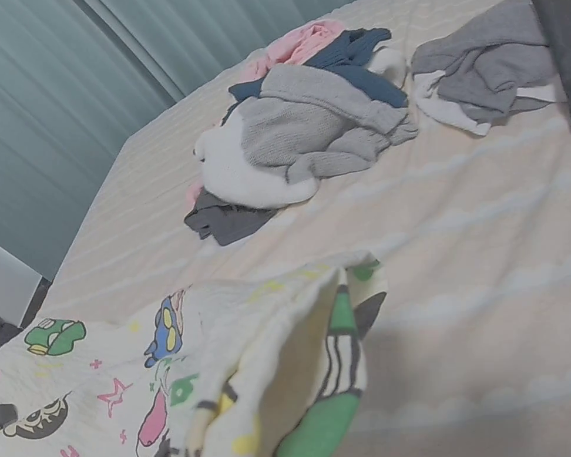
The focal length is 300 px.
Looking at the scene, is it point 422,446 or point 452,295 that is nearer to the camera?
point 422,446

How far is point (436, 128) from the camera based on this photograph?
1.156 feet

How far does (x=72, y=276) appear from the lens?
0.57 m

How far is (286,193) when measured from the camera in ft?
1.17

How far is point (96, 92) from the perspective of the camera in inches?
45.54

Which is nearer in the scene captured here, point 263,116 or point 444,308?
point 444,308

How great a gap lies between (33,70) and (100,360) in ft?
4.99

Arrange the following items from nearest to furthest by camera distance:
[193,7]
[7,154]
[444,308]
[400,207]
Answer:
[444,308]
[400,207]
[193,7]
[7,154]

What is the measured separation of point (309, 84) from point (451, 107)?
16.6cm

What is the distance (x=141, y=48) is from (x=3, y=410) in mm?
1345

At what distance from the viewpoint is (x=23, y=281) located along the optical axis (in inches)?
61.89

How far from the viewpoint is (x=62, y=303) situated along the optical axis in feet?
1.68

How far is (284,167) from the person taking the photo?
1.196 feet

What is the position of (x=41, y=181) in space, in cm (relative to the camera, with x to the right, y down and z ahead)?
(-131.5, -31.7, 133.7)

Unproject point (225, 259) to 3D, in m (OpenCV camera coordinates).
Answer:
(-0.071, 0.037, 0.366)

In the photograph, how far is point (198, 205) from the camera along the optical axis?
15.57 inches

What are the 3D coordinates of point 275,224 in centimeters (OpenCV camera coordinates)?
(-1.1, -0.5, 36.2)

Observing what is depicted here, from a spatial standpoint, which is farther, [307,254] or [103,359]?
[307,254]

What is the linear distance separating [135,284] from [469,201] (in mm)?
432

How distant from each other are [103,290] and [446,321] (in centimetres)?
50.1

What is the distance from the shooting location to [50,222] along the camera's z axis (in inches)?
59.51

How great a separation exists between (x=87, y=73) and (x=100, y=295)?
3.820 feet

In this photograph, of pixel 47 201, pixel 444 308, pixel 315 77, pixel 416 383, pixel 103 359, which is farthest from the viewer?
pixel 47 201
